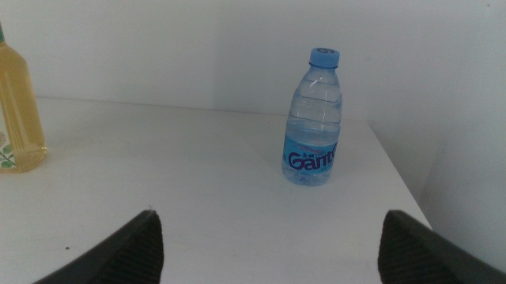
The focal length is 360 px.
Is the gripper more to the left than the tea bottle at (16, 110) is? -> No
How far away from the viewer does the tea bottle at (16, 110) sit? Reply in plain English. -> I'd say 39 centimeters.
